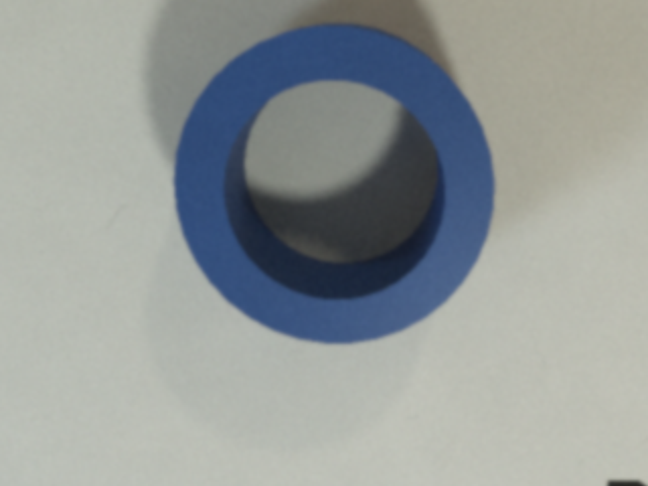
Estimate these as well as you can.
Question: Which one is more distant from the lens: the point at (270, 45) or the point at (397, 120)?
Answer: point at (397, 120)

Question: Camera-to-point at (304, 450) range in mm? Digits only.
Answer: 378

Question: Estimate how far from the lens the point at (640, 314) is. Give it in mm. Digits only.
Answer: 351

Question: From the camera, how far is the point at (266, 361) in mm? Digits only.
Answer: 368

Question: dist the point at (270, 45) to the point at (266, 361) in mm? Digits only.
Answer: 140

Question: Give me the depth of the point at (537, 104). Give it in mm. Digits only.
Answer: 333

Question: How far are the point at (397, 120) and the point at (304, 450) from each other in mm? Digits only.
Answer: 150

